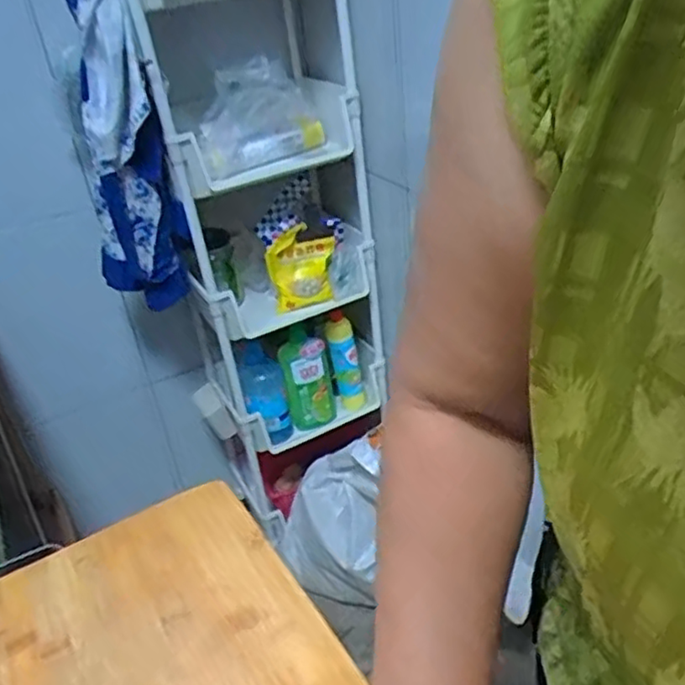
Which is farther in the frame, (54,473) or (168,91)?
(54,473)

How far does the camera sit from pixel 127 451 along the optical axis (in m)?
1.47

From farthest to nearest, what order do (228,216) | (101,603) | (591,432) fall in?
1. (228,216)
2. (101,603)
3. (591,432)

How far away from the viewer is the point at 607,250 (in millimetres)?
229

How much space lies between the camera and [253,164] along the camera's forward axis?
1167 mm

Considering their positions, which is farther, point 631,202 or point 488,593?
point 488,593

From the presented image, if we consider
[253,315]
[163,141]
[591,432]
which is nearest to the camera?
[591,432]

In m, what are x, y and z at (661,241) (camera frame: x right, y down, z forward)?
(0.093, -0.030, 0.195)

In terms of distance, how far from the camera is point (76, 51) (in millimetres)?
931

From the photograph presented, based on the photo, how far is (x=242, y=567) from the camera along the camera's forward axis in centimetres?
49.4

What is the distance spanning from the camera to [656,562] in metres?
0.22

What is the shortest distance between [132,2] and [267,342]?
63.1 cm

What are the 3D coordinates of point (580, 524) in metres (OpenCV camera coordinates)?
(0.094, 0.072, 0.264)

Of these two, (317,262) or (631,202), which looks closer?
(631,202)

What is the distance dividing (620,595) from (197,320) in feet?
3.97

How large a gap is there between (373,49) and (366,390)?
2.198 ft

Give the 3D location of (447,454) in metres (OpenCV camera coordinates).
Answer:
(0.056, 0.060, 0.355)

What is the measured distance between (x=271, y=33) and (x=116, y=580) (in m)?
0.92

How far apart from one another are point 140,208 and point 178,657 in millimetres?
755

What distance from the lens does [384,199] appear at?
1.24 m

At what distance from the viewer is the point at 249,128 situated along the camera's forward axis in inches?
44.65

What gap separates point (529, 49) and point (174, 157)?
885mm

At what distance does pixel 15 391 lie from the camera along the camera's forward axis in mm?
1412
